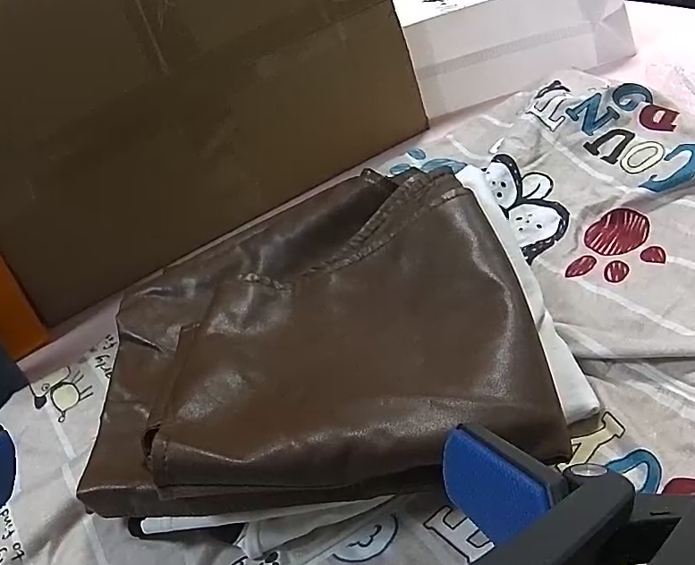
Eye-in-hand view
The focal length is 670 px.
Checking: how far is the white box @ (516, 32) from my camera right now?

Estimated at 0.635 meters.

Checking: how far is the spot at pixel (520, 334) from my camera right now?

Estimated at 0.316 meters.

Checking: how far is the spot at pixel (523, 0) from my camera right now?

Estimated at 0.623 meters.

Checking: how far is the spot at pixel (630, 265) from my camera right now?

Estimated at 0.393 meters.

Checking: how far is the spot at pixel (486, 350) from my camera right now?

Estimated at 0.313 meters.

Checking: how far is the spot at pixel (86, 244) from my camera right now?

Estimated at 0.544 meters.

